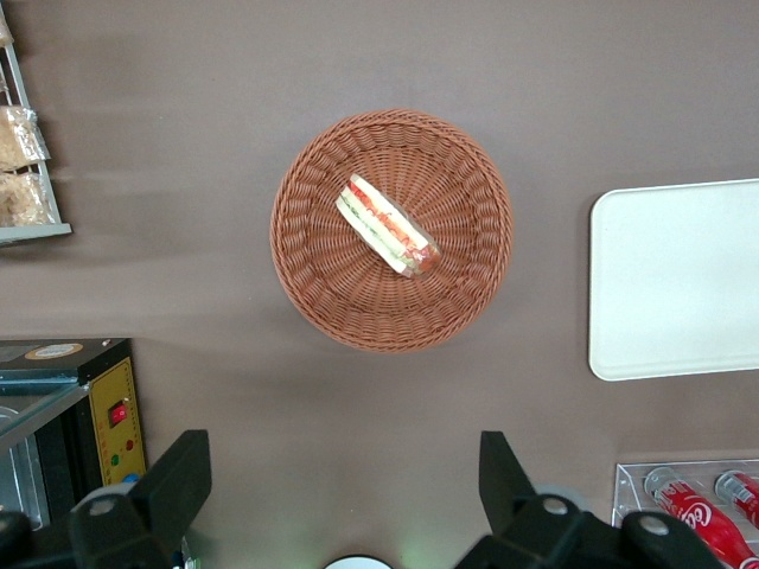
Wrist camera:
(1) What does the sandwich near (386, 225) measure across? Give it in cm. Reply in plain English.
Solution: Edge to edge, the sandwich near (386, 225) spans 5.1 cm.
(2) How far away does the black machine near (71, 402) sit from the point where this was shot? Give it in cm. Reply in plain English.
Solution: The black machine near (71, 402) sits 50.8 cm from the camera.
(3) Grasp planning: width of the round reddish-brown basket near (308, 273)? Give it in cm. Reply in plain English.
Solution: The width across the round reddish-brown basket near (308, 273) works out to 29.2 cm.
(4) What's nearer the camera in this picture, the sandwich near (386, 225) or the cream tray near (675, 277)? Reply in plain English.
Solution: Weighing the sandwich near (386, 225) against the cream tray near (675, 277) for camera distance, the nearer is the sandwich.
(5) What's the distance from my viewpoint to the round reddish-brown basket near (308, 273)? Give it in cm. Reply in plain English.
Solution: The camera sees the round reddish-brown basket near (308, 273) at a depth of 59.6 cm.
